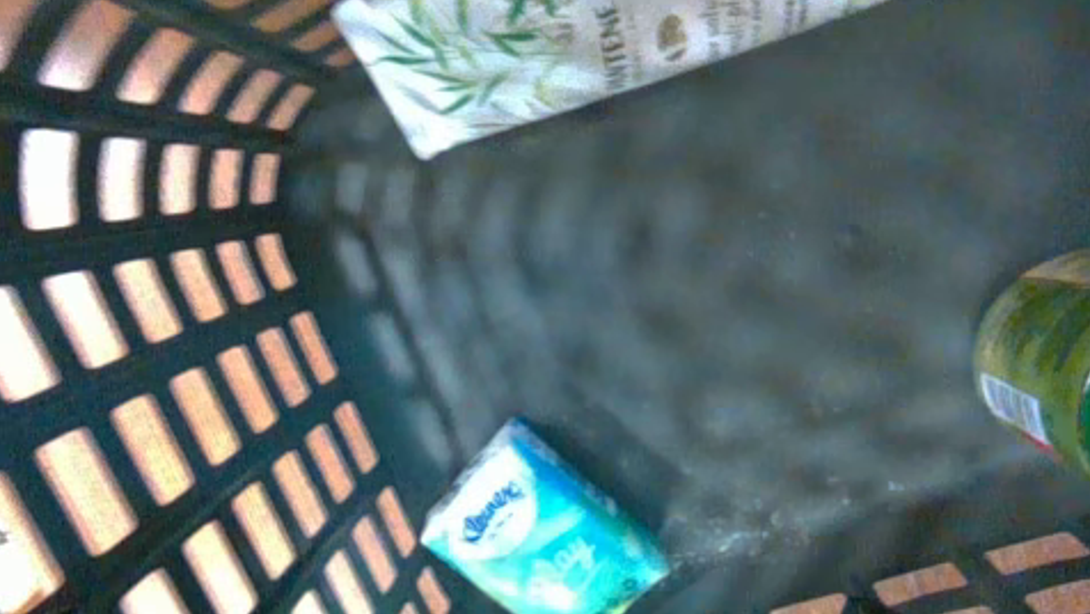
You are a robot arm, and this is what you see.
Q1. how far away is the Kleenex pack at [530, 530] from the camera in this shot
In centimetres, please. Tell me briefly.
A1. The Kleenex pack at [530, 530] has a depth from the camera of 25.7 centimetres.

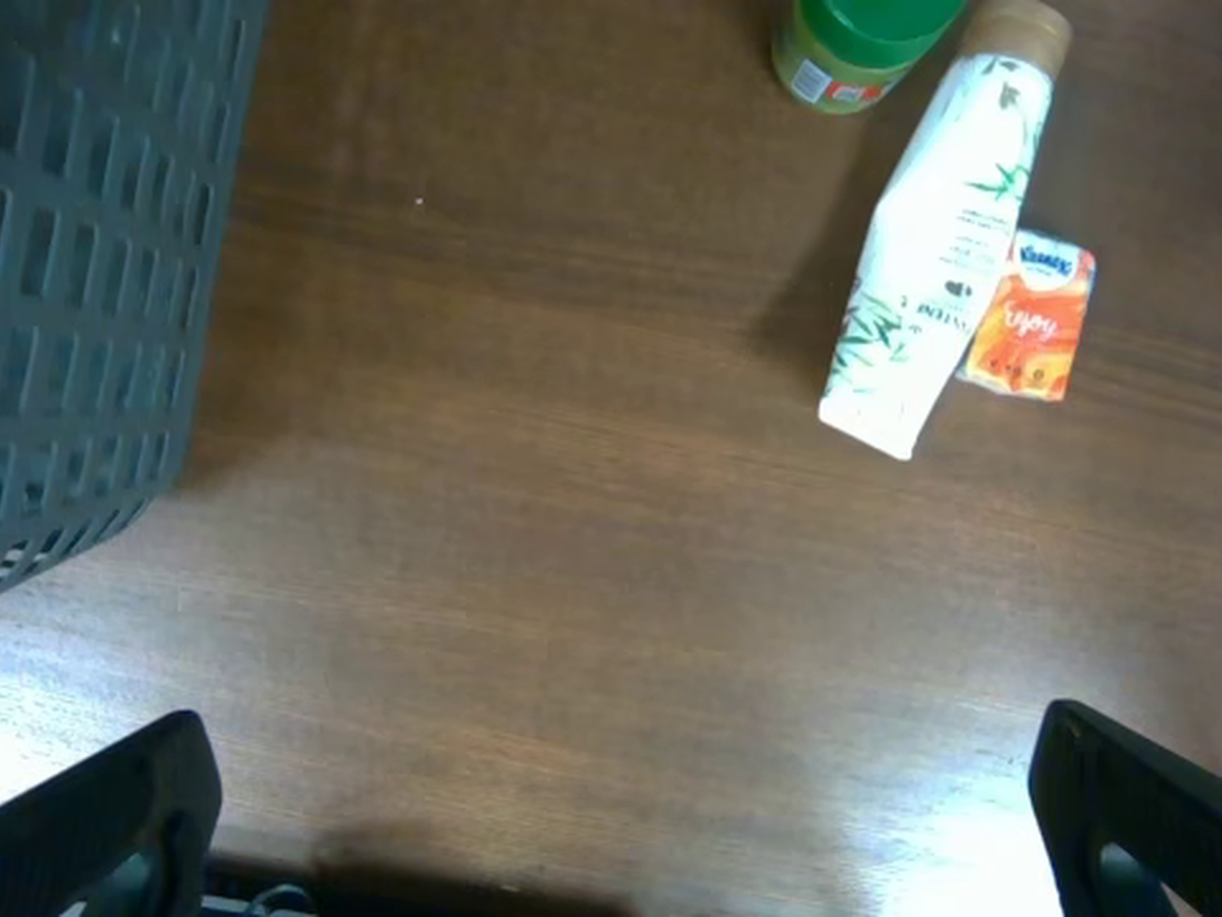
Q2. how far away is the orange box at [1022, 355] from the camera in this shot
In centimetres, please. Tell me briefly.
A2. The orange box at [1022, 355] has a depth from the camera of 40.0 centimetres.

